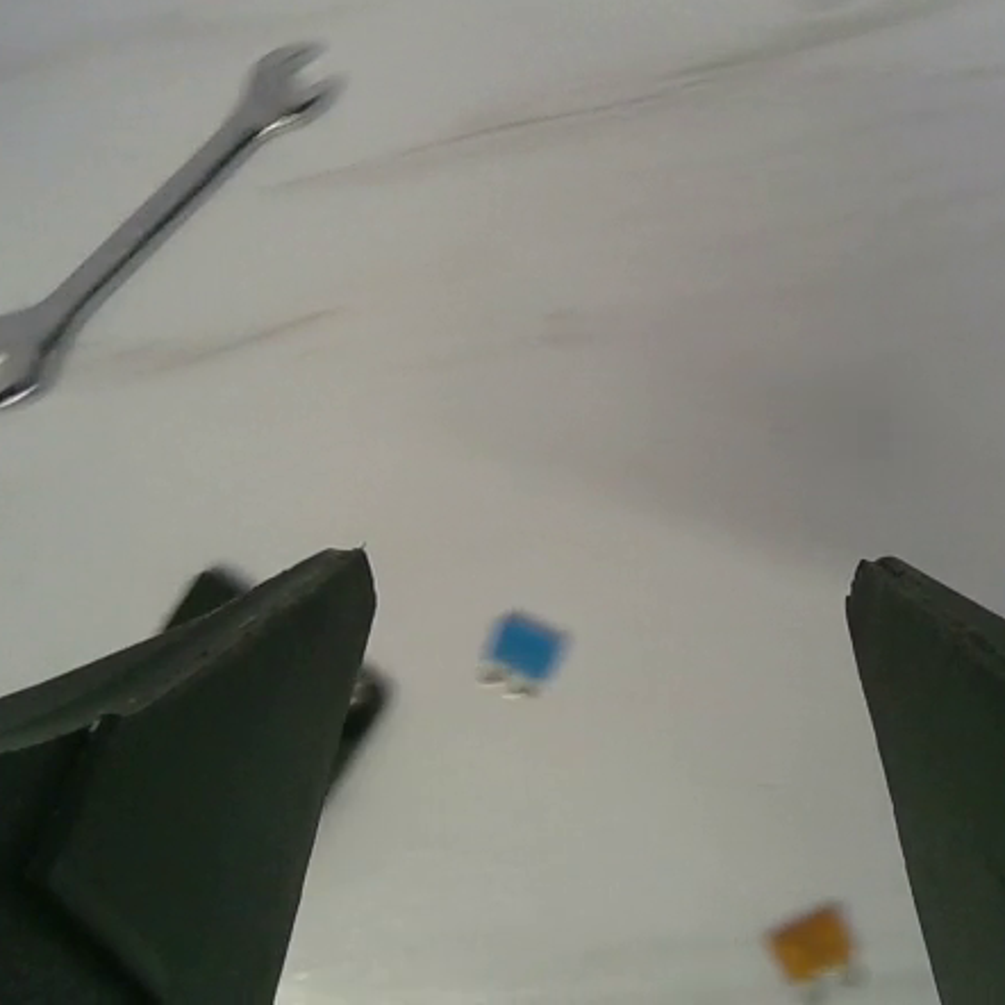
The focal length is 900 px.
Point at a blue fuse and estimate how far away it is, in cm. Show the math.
Position in the image: (521, 653)
Endpoints: (506, 691), (535, 622)
Span in pixels = √((535 − 506)² + (691 − 622)²) = 75 px
Real span ≈ 2.1 cm
Depth = focal length × real span / span in pixels = 900 × 2.1 / 75 = 25.2 cm
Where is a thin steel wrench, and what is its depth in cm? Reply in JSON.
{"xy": [21, 344], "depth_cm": 29.1}
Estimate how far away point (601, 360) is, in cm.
26.8
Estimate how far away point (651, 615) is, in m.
0.25
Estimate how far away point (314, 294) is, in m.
0.28
